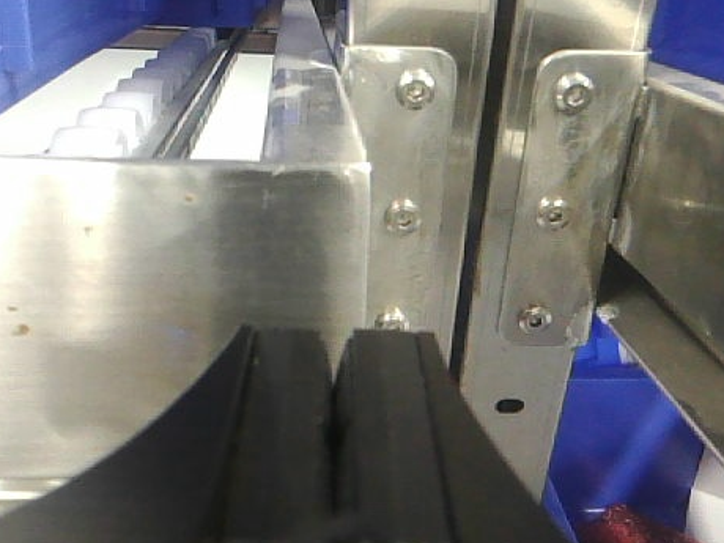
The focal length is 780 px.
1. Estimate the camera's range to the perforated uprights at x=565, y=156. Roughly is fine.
28 centimeters.
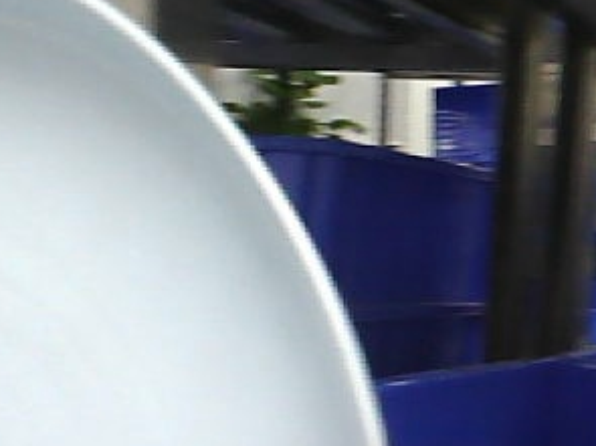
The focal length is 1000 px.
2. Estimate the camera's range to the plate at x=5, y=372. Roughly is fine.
17 centimeters.
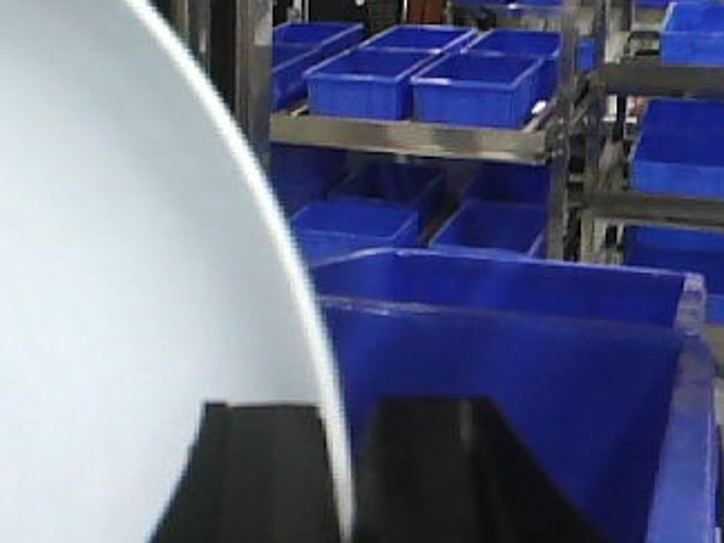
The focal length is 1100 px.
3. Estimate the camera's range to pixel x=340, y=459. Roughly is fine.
11 centimeters.
